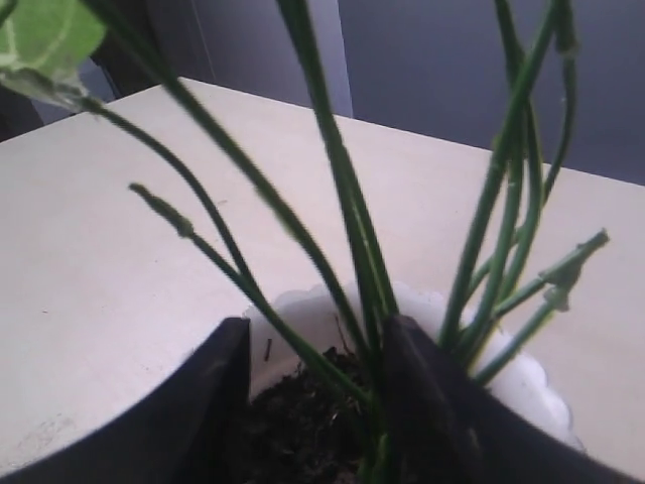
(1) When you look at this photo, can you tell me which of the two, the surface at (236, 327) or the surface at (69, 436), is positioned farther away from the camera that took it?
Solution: surface at (69, 436)
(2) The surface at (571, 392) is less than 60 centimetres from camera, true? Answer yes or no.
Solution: Yes.
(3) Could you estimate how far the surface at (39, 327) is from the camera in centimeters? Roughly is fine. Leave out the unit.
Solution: 33
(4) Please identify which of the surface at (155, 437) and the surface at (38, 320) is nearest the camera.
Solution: surface at (155, 437)
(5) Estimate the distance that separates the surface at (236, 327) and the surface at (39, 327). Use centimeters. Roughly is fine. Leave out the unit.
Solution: 28
